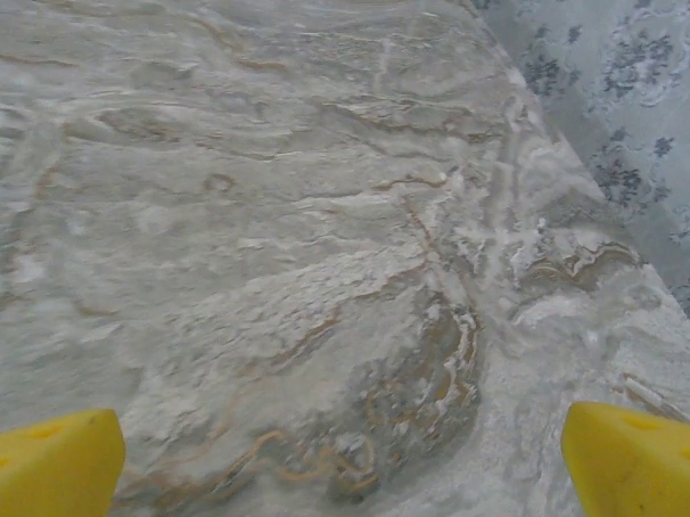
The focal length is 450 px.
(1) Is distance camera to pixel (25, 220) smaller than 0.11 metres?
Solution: no
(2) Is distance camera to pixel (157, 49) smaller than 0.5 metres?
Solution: yes
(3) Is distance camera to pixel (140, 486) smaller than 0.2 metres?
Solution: yes
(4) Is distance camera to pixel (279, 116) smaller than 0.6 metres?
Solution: yes
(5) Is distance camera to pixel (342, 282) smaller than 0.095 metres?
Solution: no
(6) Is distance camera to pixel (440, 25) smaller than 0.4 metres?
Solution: yes
